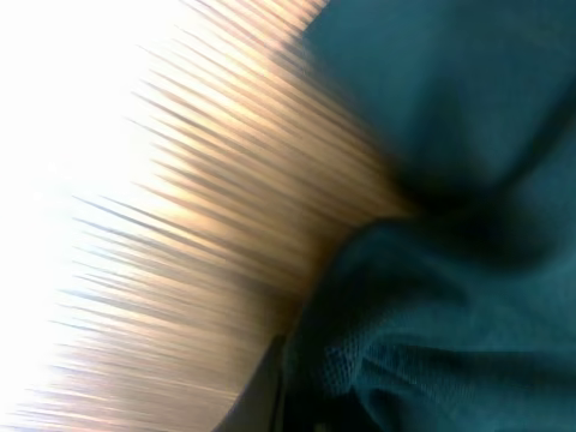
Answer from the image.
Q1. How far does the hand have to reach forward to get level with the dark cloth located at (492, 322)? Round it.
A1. 0.02 m

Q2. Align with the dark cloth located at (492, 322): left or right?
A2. right

